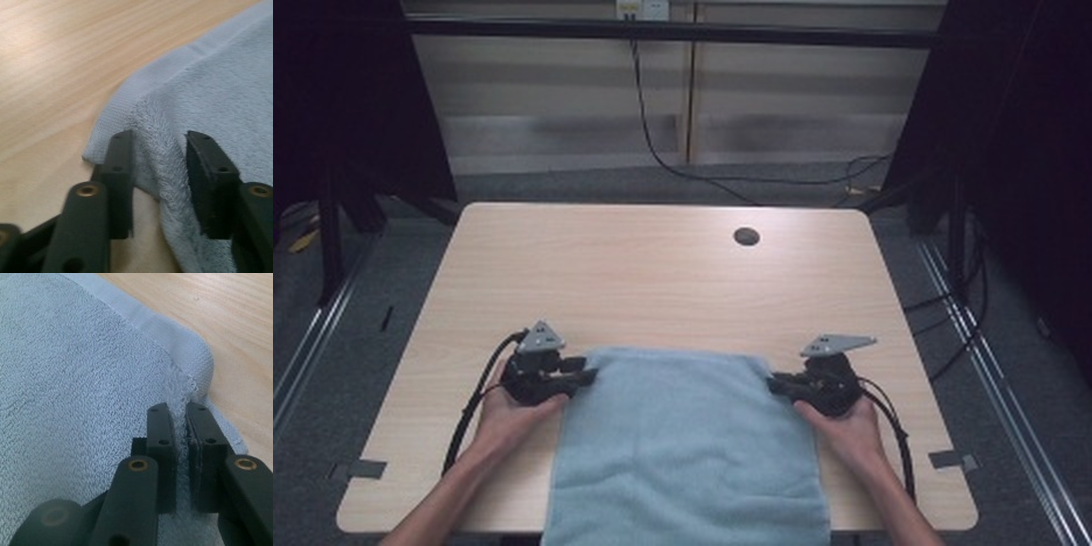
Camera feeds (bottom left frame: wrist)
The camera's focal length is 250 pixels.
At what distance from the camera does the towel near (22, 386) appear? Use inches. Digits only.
6.0
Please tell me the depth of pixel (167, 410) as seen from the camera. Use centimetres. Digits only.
9.9
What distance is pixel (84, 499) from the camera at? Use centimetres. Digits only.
9.9
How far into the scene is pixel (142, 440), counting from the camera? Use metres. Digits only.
0.088
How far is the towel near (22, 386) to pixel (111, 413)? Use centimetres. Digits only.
6.5
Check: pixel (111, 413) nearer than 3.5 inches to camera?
No.
